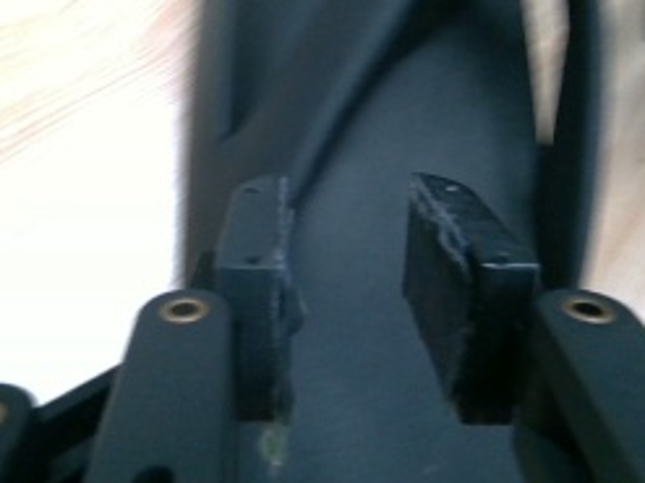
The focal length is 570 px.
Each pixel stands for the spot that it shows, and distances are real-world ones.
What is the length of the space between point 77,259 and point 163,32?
0.080 m

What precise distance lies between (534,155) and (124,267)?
13.9 centimetres

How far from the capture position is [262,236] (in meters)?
0.079

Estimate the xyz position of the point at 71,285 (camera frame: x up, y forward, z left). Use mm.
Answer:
(-12, 146, 66)

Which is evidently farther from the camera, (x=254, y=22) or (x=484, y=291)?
(x=254, y=22)

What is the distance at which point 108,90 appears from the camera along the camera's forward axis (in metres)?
0.167

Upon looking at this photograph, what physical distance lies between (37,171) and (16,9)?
57 mm

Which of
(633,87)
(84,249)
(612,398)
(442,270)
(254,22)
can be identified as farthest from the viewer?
(633,87)

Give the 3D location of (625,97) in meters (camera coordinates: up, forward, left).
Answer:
(0.058, 0.231, -0.121)

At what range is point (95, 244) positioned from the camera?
0.151 m

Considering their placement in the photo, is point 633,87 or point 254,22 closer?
point 254,22

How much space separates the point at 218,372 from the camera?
0.201ft

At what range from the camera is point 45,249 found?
147 mm

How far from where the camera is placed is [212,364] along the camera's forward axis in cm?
6.2

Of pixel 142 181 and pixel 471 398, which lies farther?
pixel 142 181

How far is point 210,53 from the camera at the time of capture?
0.175 meters

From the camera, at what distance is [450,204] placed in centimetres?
8.7

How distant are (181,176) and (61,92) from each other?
44 mm

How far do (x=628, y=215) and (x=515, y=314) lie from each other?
160 millimetres

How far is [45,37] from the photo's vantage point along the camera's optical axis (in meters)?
0.167

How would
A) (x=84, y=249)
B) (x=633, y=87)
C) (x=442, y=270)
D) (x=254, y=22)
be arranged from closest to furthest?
(x=442, y=270) → (x=84, y=249) → (x=254, y=22) → (x=633, y=87)

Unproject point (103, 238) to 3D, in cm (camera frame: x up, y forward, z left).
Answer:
(0.1, 15.2, 6.0)

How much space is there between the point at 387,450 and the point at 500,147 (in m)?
0.109
